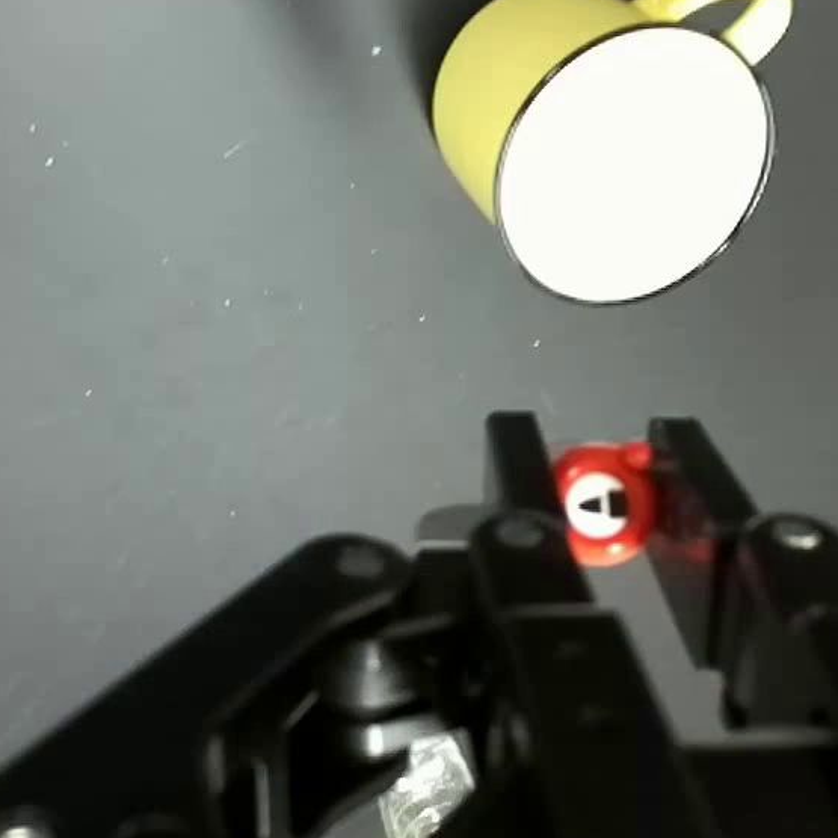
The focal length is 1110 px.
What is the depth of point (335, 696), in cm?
11.7
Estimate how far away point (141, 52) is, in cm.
37.3
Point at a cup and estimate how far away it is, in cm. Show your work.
Location: (600, 113)
Edges: (445, 160), (770, 115)
Apparent size = sqrt((770 - 445)^2 + (160 - 115)^2) = 328 px
Physical size: about 10.8 cm
Distance from the camera = focal length * physical size / apparent size = 1110 * 10.8 / 328 = 36.5 cm
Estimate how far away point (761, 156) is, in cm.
36.1
